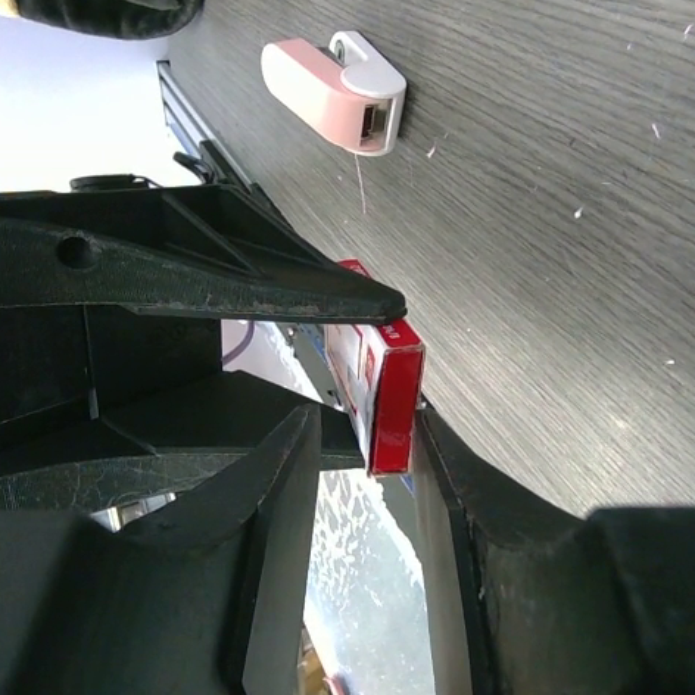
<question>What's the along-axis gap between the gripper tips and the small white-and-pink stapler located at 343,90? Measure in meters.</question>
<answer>0.13 m.</answer>
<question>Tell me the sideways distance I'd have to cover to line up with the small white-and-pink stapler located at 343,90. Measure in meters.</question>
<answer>Left by 0.01 m.</answer>
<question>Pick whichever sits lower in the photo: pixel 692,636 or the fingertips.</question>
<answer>Pixel 692,636.</answer>
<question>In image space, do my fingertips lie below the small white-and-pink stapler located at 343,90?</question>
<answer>Yes.</answer>
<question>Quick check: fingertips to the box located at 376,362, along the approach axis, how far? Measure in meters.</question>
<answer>0.01 m.</answer>
